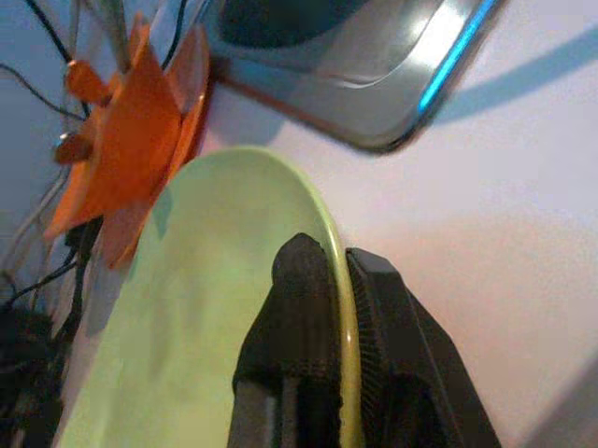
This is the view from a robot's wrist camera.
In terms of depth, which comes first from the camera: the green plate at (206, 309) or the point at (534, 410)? the point at (534, 410)
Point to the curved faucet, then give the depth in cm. not in this picture
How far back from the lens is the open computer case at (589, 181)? not in view
